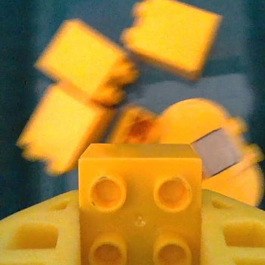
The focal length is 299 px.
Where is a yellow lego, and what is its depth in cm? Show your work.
Position in the image: (140, 204)
Edge pixels: (79, 210), (200, 210)
Size in pixels = 200 - 79 = 121 px
Real size ≈ 2.7 cm
Depth = focal length × real size / size in pixels = 299 × 2.7 / 121 = 6.7 cm
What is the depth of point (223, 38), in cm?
18.0
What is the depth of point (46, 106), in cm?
16.4
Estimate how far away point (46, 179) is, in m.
0.191
